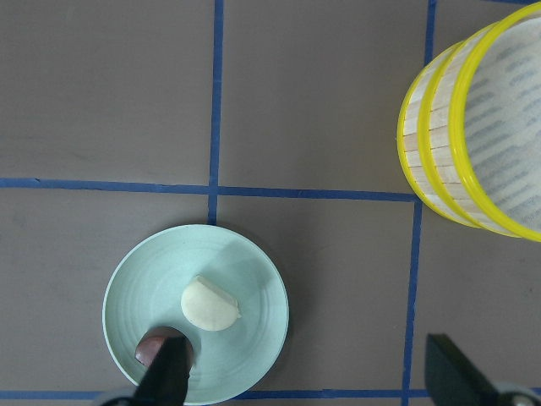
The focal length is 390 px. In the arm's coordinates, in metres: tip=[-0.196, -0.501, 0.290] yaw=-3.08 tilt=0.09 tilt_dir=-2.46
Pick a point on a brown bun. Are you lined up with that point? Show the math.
Brown bun: at (150, 343)
Spot straight below the gripper: (264, 241)
Offset right in the picture ≈ -0.123 m
Offset up in the picture ≈ -0.101 m
Picture right, in the arm's axes = (cos(yaw), sin(yaw)) = (cos(-3.08), sin(-3.08)) = (-0.998, -0.062)
Picture up, in the arm's axes = (-sin(yaw), cos(yaw)) = (0.062, -0.998)
Move = offset right × picture right + offset up × picture up = -0.123 × (-0.998, -0.062) + (-0.101) × (0.062, -0.998) = (0.116, 0.108) m
New position = tip + move = (-0.196, -0.501) + (0.116, 0.108) = (-0.080, -0.393) m
Length of the move = √(0.116² + 0.108²) = 0.158 m
Lined up (within 0.02 m)? 0.158 ≥ 0.02, so no
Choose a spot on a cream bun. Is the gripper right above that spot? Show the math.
Cream bun: at (210, 305)
Spot straight below the gripper: (264, 241)
Offset right in the picture ≈ -0.061 m
Offset up in the picture ≈ -0.061 m
Picture right, in the arm's axes = (cos(yaw), sin(yaw)) = (cos(-3.08), sin(-3.08)) = (-0.998, -0.062)
Picture up, in the arm's axes = (-sin(yaw), cos(yaw)) = (0.062, -0.998)
Move = offset right × picture right + offset up × picture up = -0.061 × (-0.998, -0.062) + (-0.061) × (0.062, -0.998) = (0.057, 0.065) m
New position = tip + move = (-0.196, -0.501) + (0.057, 0.065) = (-0.139, -0.436) m
Length of the move = √(0.057² + 0.065²) = 0.086 m
Lined up (within 0.02 m)? 0.086 ≥ 0.02, so no
